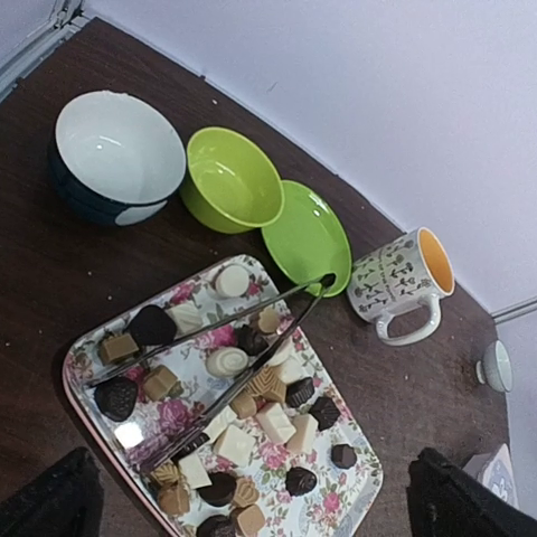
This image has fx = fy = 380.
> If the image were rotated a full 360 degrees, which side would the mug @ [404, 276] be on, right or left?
Right
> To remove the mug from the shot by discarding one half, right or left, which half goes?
Right
